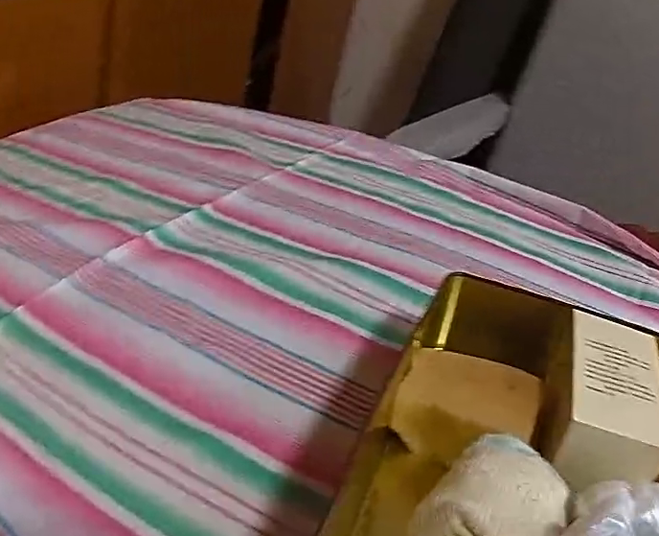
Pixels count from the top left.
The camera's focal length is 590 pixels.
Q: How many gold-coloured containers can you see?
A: Just one
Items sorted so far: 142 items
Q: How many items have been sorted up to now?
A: 142 items
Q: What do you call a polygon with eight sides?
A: A polygon with eight sides is called an octagon.
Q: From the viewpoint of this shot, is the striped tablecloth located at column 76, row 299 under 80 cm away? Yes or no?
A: Yes.
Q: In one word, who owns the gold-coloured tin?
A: Unknown
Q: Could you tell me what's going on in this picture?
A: A surface is covered with a cloth striped in pink, green and white. In the lower right corner is an open gold-coloured container with a few things in it, including a pale box with printed text and a cream fabric item. Behind it are a brown wooden surface and something grey.
